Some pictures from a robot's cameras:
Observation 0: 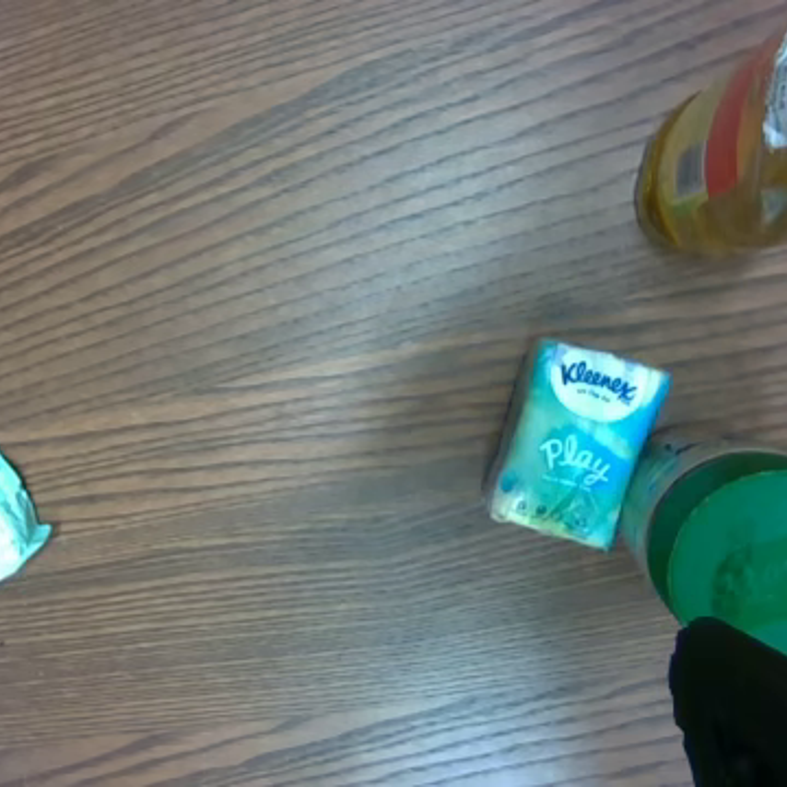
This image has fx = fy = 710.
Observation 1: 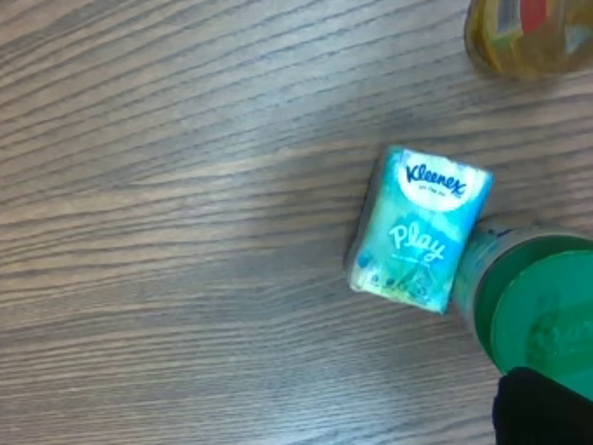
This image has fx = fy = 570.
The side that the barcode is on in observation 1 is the right.
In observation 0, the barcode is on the right.
